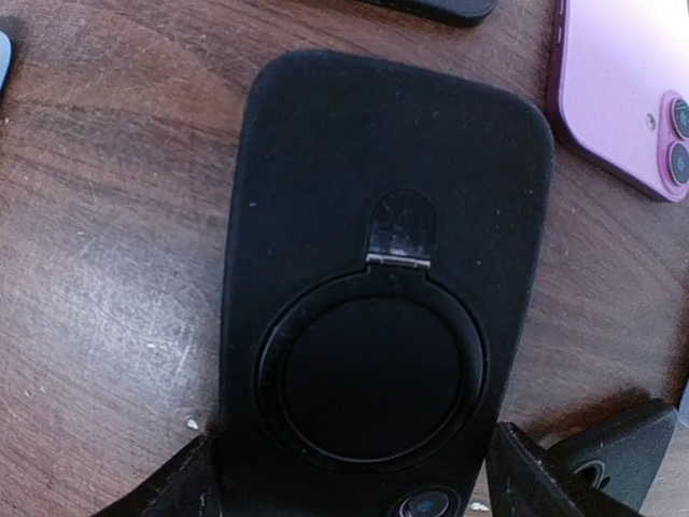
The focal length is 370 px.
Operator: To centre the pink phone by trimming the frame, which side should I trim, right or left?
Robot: left
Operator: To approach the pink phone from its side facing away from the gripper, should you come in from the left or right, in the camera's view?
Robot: right
